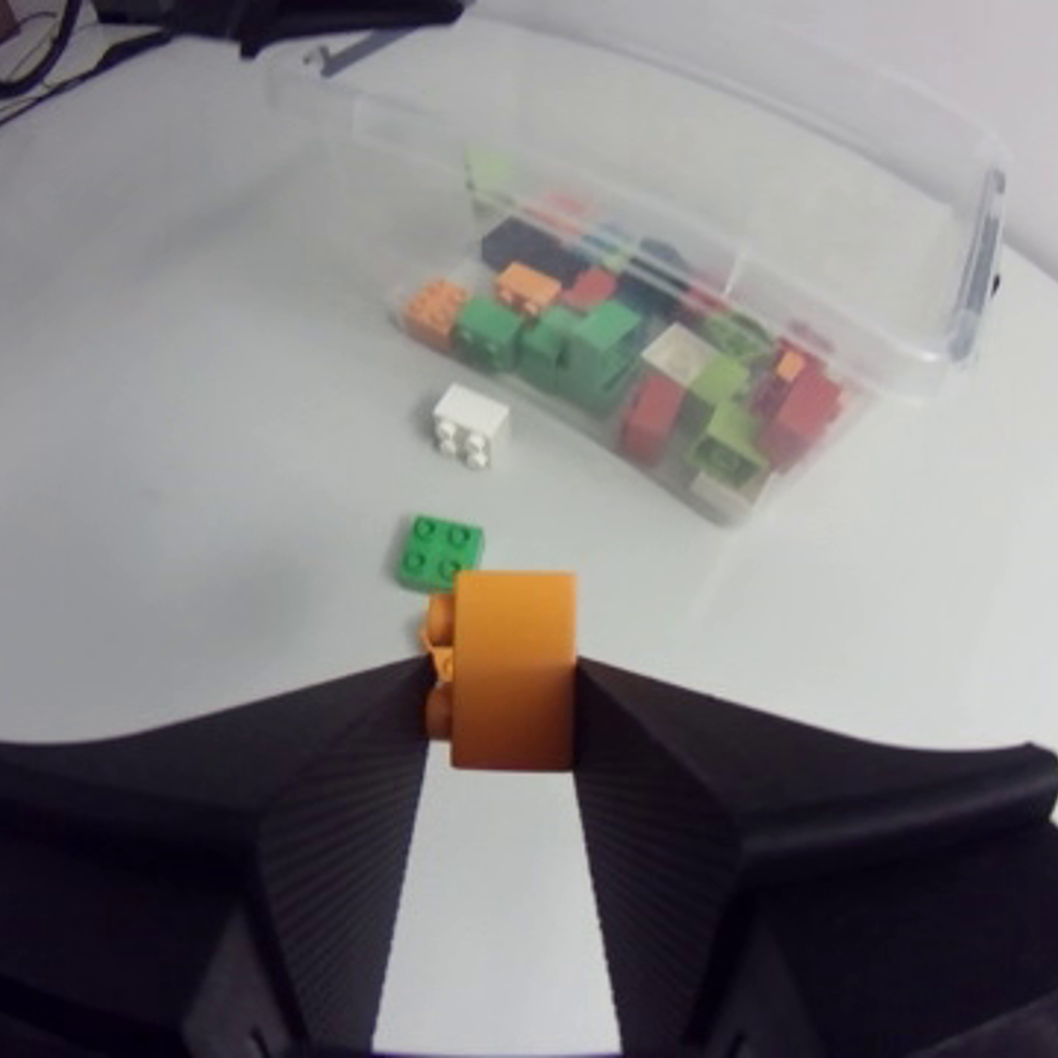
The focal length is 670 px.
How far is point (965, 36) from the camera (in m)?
0.329
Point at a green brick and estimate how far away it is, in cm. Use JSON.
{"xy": [448, 542], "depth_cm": 29.8}
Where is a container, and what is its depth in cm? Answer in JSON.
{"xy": [721, 289], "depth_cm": 17.2}
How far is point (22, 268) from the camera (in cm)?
43.8
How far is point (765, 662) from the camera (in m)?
0.287
